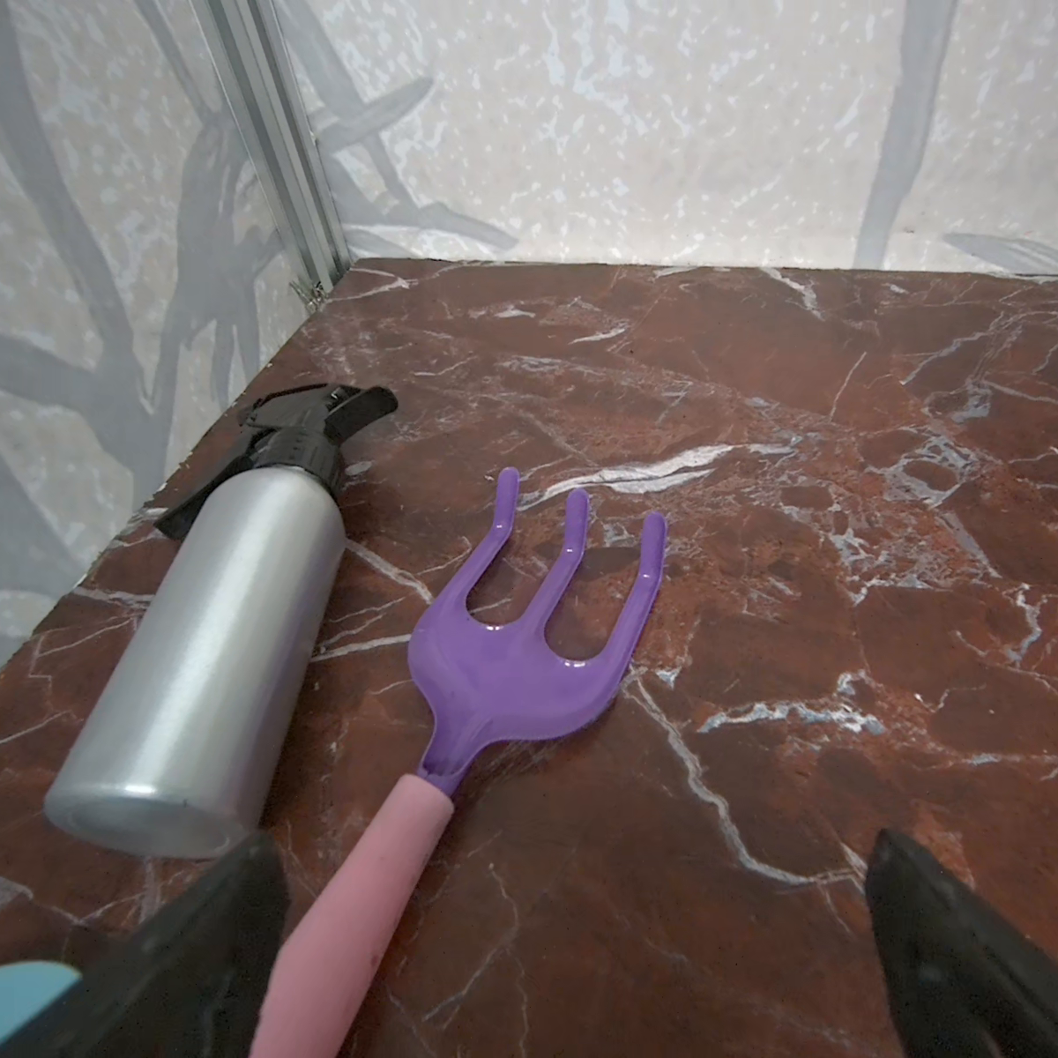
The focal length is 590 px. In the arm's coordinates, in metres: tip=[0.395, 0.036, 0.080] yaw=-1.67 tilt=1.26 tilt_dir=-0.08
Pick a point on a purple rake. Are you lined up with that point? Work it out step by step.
Purple rake: at (519, 641)
Going straight down, the gripper lands at: (592, 967)
Offset right in the picture ≈ -0.022 m
Offset up in the picture ≈ 0.083 m
Picture right, in the arm's axes = (cos(yaw), sin(yaw)) = (cos(-1.67), sin(-1.67)) = (-0.099, -0.995)
Picture up, in the arm's axes = (-sin(yaw), cos(yaw)) = (0.995, -0.099)
Move = offset right · picture right + offset up · picture up = -0.022 · (-0.099, -0.995) + 0.083 · (0.995, -0.099) = (0.085, 0.014) m
New position = tip + move = (0.395, 0.036) + (0.085, 0.014) = (0.480, 0.050) m
Distance to move = √(0.085² + 0.014²) = 0.086 m
Lined up (within 0.02 m)? 0.086 ≥ 0.02, so no
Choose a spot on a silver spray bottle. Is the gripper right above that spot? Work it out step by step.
Silver spray bottle: at (199, 659)
Going straight down, the gripper lands at: (592, 967)
Offset right in the picture ≈ -0.106 m
Offset up in the picture ≈ 0.060 m
Picture right, in the arm's axes = (cos(yaw), sin(yaw)) = (cos(-1.67), sin(-1.67)) = (-0.099, -0.995)
Picture up, in the arm's axes = (-sin(yaw), cos(yaw)) = (0.995, -0.099)
Move = offset right · picture right + offset up · picture up = -0.106 · (-0.099, -0.995) + 0.060 · (0.995, -0.099) = (0.070, 0.100) m
New position = tip + move = (0.395, 0.036) + (0.070, 0.100) = (0.465, 0.136) m
Distance to move = √(0.070² + 0.100²) = 0.122 m
Lined up (within 0.02 m)? 0.122 ≥ 0.02, so no
